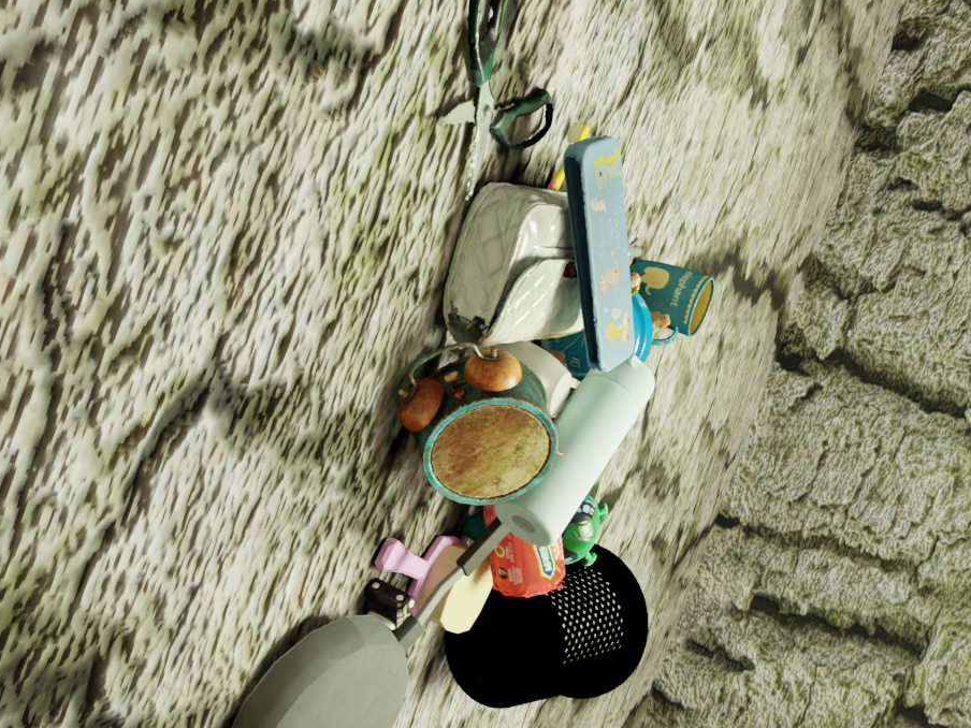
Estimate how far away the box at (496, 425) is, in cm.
96.7
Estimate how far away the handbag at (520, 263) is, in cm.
88.2
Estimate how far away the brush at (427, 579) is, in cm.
97.4
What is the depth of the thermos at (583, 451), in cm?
93.0
